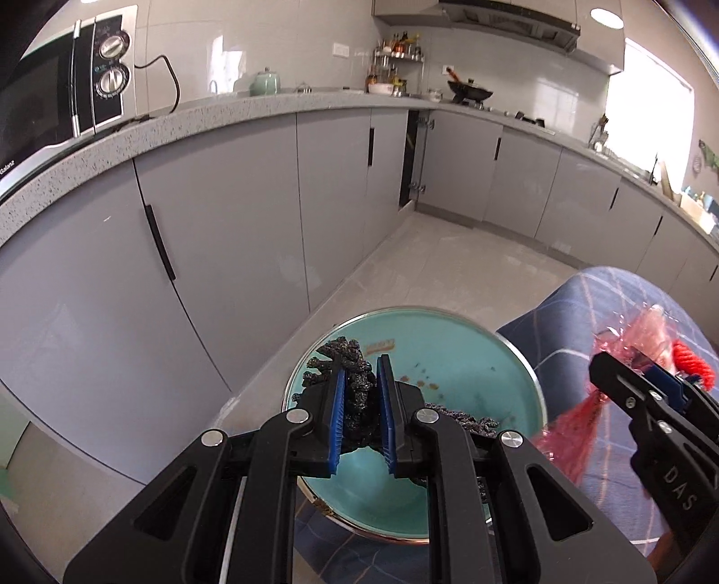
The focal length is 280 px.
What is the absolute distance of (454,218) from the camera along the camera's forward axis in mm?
1734

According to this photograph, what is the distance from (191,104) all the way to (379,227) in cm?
101.4

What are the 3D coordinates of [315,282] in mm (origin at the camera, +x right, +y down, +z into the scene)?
(-149, -45, 937)

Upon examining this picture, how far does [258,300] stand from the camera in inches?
27.12

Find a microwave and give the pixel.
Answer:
(59, 90)

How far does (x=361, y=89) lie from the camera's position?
1560 millimetres

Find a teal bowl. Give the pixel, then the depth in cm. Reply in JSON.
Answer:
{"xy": [454, 359], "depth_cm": 29.8}

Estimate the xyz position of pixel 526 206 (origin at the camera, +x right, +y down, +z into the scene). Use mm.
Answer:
(1041, -555, 1443)

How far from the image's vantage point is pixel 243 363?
713 millimetres

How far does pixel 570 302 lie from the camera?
275mm

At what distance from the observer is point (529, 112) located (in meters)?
1.422

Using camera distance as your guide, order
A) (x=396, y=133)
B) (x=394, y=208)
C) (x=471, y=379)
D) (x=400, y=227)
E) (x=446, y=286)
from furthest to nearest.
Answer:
1. (x=400, y=227)
2. (x=394, y=208)
3. (x=446, y=286)
4. (x=396, y=133)
5. (x=471, y=379)

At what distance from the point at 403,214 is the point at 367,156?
0.766m

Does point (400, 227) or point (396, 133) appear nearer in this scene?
point (396, 133)

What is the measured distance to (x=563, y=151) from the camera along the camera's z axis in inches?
43.71

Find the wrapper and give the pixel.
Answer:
(579, 426)

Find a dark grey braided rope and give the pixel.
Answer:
(354, 395)

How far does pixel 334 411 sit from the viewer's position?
0.080 m

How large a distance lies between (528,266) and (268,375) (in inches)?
59.82

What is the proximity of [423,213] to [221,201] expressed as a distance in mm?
1589
